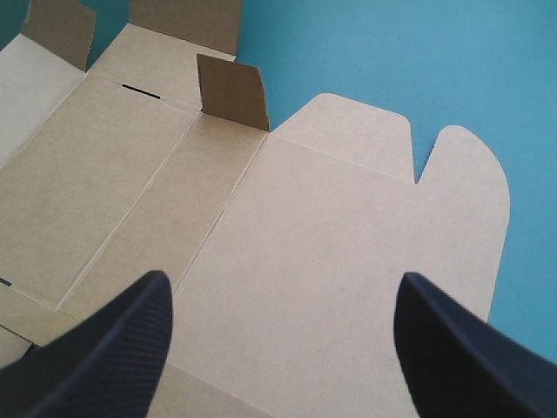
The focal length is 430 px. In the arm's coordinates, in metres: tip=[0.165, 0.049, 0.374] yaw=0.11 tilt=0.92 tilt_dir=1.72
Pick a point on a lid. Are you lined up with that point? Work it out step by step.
Lid: pixel (331, 234)
Going straight down, the gripper lands at: (289, 409)
Offset right in the image: about 0.044 m
Offset up in the image: about 0.165 m
Image right, in the arm's axes = (cos(yaw), sin(yaw)) = (cos(0.11), sin(0.11)) = (0.994, 0.110)
Image up, in the arm's axes = (-sin(yaw), cos(yaw)) = (-0.110, 0.994)
Move = offset right * image right + offset up * image up = 0.044 * (0.994, 0.110) + 0.165 * (-0.110, 0.994) = (0.026, 0.169) m
Goal = tip + move = (0.165, 0.049) + (0.026, 0.169) = (0.191, 0.218) m
Length of the move = sqrt(0.026^2 + 0.169^2) = 0.171 m
Lined up (within 0.02 m)? 0.171 >= 0.02, so no
